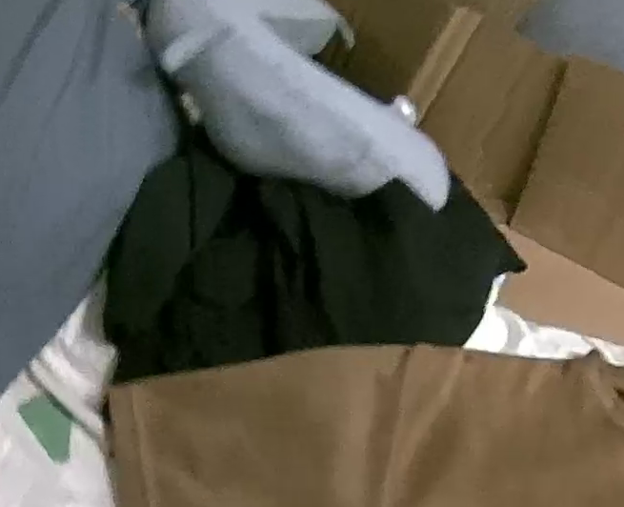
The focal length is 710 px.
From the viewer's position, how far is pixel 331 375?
1.468ft

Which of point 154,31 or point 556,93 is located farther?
point 556,93

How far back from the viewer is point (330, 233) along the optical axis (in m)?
0.49

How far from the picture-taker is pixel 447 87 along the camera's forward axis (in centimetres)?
67.8

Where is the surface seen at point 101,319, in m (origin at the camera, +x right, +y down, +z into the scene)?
(-0.149, 0.042, 0.482)

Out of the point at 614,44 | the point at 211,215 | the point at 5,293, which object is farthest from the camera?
the point at 614,44

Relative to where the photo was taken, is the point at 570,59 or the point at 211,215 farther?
the point at 570,59

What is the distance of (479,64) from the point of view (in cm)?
65.0

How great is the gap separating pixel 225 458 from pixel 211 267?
0.439 feet

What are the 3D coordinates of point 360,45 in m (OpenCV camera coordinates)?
(0.046, -0.210, 0.674)

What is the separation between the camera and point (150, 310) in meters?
0.46

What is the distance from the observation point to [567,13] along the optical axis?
0.62 m

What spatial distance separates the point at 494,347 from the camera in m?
0.54

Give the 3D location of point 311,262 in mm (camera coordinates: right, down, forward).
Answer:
(-1, 6, 480)

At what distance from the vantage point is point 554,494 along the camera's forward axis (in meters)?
0.45

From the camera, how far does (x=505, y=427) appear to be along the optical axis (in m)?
0.48

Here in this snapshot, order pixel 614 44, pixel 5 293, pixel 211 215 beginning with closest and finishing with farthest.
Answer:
pixel 5 293 → pixel 211 215 → pixel 614 44

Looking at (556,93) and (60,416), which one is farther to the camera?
(556,93)

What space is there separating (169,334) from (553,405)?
0.29 meters

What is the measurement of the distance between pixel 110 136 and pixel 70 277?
0.10m

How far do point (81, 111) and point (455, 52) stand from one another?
0.36 metres

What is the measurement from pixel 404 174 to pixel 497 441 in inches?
8.02

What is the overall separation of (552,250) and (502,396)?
274mm
